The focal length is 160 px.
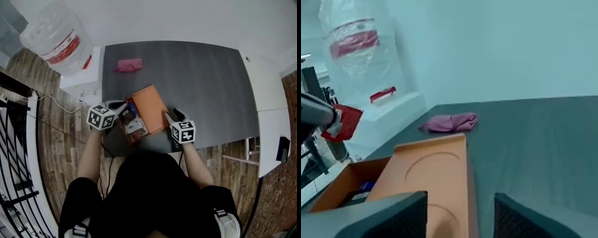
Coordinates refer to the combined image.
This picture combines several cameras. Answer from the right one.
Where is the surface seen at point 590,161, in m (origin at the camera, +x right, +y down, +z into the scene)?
(0.243, 0.075, 0.222)

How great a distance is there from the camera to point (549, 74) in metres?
0.490

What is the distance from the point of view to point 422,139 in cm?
47.6

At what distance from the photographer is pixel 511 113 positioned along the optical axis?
48.6 centimetres

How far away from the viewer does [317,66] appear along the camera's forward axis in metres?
3.404

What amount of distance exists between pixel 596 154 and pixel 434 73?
61.8cm

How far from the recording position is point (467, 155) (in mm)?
238

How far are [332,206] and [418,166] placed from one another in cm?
18.6

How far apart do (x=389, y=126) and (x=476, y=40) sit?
16.67 inches

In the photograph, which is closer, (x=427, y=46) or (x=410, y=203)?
(x=410, y=203)

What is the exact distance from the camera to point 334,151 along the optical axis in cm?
173.9

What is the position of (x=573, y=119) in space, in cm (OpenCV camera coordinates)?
(31.4, 0.3, 35.2)

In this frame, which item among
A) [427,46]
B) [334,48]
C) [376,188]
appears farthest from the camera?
[427,46]

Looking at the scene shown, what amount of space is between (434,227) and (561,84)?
1.879ft

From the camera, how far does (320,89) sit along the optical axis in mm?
1542

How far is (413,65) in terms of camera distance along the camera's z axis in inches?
28.20

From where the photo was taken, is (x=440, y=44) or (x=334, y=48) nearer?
(x=334, y=48)

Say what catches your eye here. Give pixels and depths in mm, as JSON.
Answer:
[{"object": "lid", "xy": [437, 204], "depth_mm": 160}]
